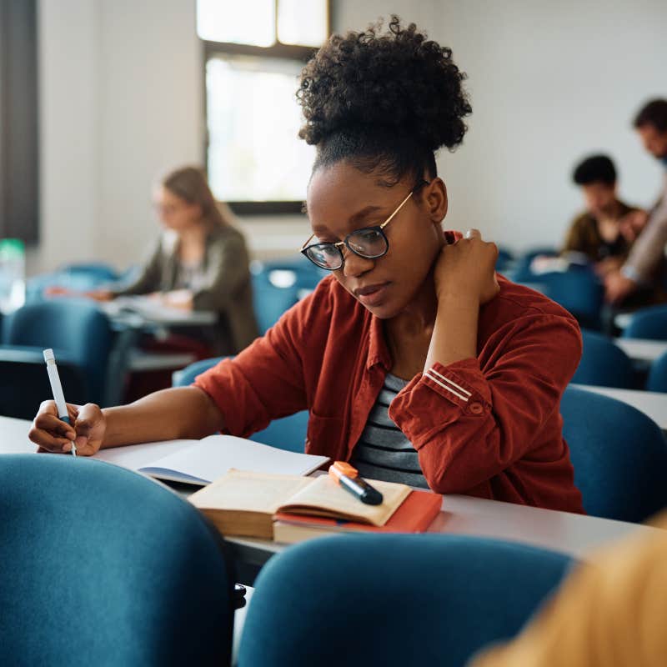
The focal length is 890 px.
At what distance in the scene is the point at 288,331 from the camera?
166 cm

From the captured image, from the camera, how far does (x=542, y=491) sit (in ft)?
4.60

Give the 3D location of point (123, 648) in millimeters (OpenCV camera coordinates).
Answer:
(-232, 348, 981)

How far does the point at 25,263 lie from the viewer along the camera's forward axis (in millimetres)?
6133

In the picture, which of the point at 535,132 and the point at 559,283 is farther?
the point at 535,132

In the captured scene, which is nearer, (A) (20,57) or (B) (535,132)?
(A) (20,57)

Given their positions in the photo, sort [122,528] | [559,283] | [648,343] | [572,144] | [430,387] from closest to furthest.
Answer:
[122,528] < [430,387] < [648,343] < [559,283] < [572,144]

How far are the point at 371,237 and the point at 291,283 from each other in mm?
3835

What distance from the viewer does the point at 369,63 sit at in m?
1.41

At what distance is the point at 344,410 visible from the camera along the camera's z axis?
1.58 m

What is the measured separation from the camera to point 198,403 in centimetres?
162

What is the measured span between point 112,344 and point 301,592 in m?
2.58

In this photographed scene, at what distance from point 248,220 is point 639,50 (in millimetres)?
3647

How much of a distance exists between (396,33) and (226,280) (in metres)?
2.67

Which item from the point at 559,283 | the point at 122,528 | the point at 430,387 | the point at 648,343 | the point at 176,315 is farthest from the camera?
the point at 559,283

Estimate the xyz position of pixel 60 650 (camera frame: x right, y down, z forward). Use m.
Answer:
(-0.32, 0.37, 1.04)

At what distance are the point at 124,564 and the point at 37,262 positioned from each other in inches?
218

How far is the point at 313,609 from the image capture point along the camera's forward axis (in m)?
0.83

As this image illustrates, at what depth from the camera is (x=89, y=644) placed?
1.02 meters

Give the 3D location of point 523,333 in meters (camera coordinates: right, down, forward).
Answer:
(0.29, 0.00, 1.37)

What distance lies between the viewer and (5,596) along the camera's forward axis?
3.54 ft

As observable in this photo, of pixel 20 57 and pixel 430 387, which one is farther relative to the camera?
pixel 20 57

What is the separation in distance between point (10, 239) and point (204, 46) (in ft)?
7.96
